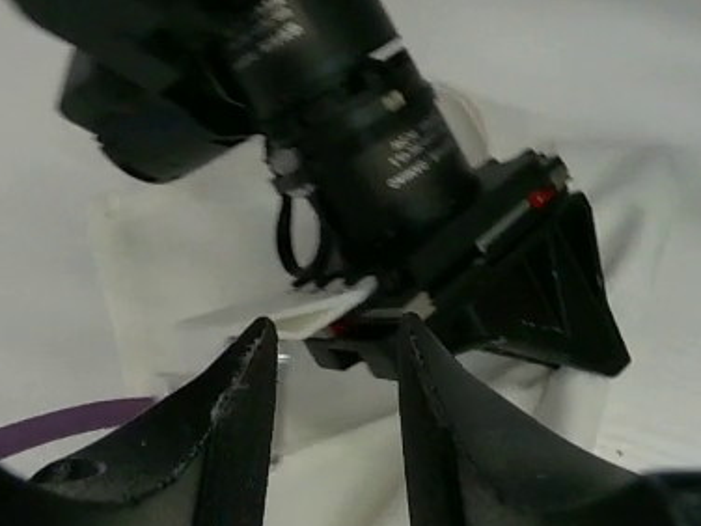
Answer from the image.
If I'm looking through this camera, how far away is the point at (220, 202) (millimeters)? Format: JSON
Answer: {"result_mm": 385}
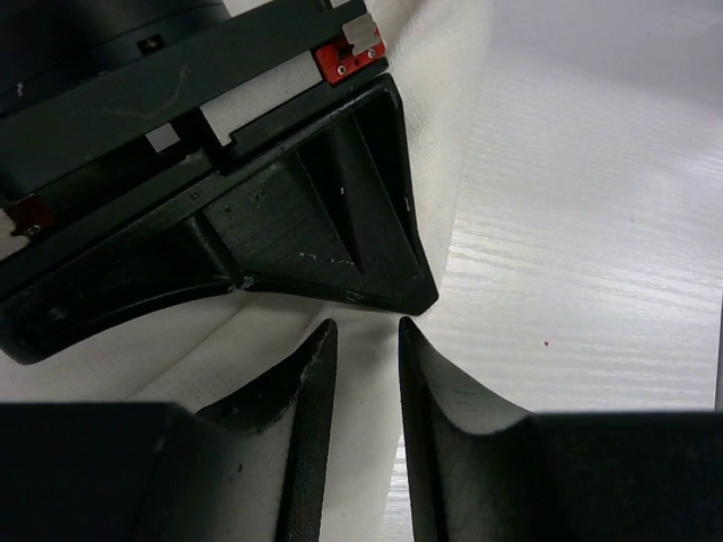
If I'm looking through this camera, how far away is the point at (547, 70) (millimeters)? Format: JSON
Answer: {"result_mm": 197}
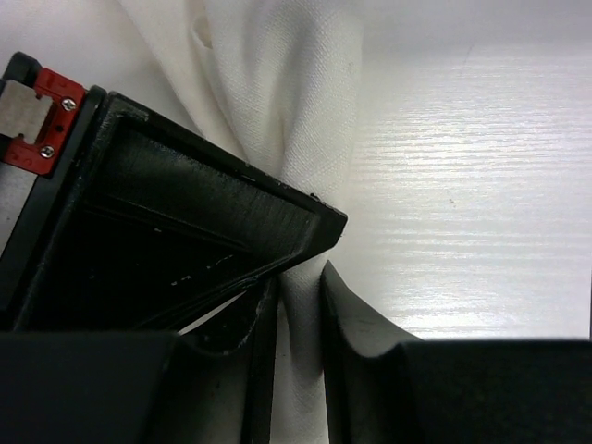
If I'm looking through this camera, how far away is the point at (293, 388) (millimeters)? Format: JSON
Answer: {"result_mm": 139}
